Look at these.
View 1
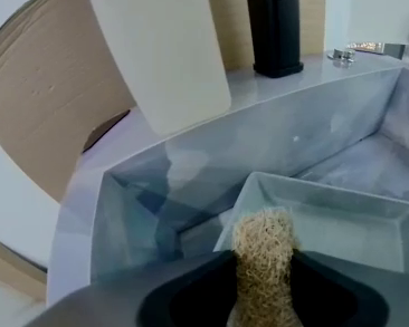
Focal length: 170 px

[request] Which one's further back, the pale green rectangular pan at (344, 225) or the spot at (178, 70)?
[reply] The pale green rectangular pan at (344, 225)
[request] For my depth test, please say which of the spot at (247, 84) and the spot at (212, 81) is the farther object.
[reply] The spot at (247, 84)
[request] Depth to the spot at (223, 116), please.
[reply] Roughly 136 mm
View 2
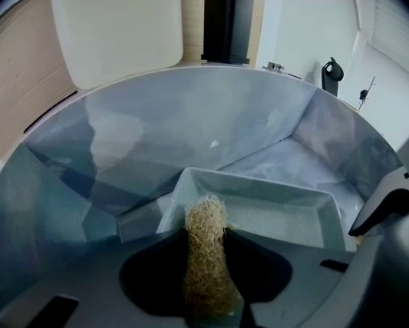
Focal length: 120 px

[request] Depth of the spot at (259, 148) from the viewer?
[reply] Roughly 201 mm
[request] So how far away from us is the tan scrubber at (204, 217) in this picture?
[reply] Roughly 92 mm
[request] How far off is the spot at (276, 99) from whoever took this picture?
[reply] Roughly 129 mm
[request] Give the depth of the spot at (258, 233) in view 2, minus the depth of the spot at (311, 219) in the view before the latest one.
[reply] -53 mm
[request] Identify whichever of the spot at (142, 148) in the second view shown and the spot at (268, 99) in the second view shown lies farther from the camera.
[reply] The spot at (268, 99) in the second view shown
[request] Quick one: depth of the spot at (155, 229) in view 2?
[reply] Roughly 115 mm
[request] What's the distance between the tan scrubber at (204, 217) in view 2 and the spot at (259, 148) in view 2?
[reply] Roughly 165 mm
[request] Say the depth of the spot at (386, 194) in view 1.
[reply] Roughly 135 mm
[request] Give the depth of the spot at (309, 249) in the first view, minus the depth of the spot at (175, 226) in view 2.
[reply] 45 mm
